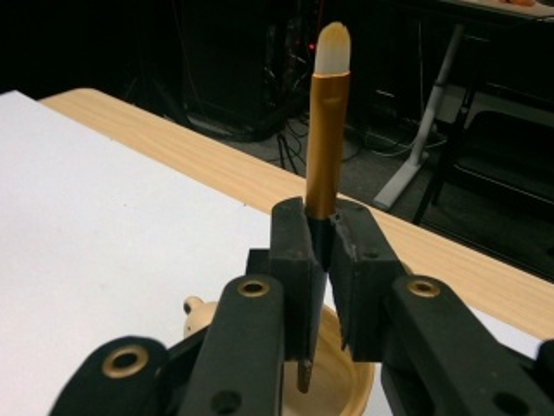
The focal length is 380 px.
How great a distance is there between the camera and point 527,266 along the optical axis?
4.106 ft

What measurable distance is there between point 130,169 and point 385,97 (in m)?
1.676

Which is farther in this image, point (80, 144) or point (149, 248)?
point (80, 144)

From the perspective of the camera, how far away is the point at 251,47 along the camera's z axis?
4.769ft

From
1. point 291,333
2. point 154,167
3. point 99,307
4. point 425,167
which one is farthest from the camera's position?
point 425,167

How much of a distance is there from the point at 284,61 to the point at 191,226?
1.571 m

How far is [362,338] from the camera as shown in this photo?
0.248 ft

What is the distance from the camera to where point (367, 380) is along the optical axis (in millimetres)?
163

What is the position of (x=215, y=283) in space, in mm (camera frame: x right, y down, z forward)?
(-48, 59, 294)

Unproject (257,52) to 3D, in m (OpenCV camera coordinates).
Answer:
(-0.076, -0.605, 1.465)

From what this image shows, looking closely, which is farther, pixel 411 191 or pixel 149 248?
pixel 411 191

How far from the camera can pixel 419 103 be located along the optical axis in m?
1.740

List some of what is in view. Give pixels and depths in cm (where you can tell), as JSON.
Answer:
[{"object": "brush", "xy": [326, 130]}, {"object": "small pale knob", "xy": [193, 305], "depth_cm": 16.4}, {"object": "cup", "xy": [334, 382]}]

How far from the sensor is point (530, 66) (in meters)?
0.735

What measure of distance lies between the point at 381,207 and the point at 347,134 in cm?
57.9

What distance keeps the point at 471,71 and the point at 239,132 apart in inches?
37.28

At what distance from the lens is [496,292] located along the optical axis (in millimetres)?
328

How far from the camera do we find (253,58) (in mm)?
1477
